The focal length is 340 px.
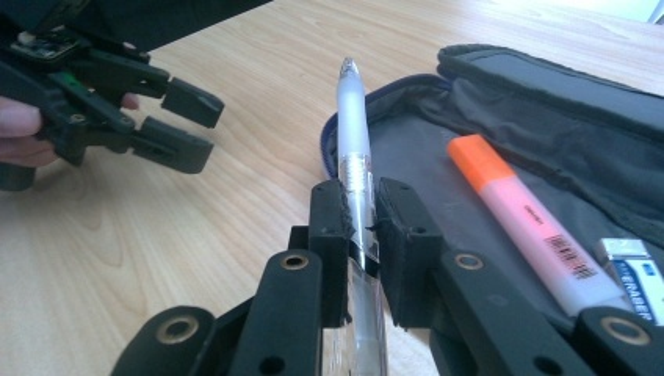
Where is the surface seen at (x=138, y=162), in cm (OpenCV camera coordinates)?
(-14.9, -2.0, 26.2)

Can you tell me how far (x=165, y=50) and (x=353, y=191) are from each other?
1.252ft

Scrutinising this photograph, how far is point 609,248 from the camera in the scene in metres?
0.164

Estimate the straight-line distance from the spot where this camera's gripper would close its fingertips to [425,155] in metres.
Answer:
0.130

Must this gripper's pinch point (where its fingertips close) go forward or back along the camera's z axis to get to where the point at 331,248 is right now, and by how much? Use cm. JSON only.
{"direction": "back", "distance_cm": 3.8}

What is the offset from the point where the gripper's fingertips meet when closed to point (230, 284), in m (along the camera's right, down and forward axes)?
(-0.064, 0.047, 0.075)

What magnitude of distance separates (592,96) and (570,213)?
3.38 inches

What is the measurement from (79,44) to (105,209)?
0.344 ft

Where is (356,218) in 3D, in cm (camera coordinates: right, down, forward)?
(0.7, 0.9, 9.5)

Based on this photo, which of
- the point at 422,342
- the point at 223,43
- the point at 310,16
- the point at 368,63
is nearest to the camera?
the point at 422,342

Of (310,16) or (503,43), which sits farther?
(310,16)

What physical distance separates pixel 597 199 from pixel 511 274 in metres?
0.076

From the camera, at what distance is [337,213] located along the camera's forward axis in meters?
0.082

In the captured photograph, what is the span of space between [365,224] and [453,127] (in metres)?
0.174

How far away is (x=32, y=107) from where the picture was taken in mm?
164

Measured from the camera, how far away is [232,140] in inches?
10.62

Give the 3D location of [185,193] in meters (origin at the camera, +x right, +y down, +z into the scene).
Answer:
(-0.101, 0.004, 0.236)

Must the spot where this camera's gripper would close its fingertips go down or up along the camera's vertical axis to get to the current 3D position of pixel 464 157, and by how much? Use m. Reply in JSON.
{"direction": "up", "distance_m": 0.025}

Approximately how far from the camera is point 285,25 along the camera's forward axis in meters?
0.405

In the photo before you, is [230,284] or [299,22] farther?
[299,22]

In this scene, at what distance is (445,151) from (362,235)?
15.9cm

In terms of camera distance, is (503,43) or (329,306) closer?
(329,306)

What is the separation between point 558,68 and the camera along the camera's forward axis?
276 mm

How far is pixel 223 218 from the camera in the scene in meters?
0.218

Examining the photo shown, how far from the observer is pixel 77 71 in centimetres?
20.7

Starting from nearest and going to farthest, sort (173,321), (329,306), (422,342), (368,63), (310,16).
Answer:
(173,321) → (329,306) → (422,342) → (368,63) → (310,16)

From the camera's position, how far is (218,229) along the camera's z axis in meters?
0.213
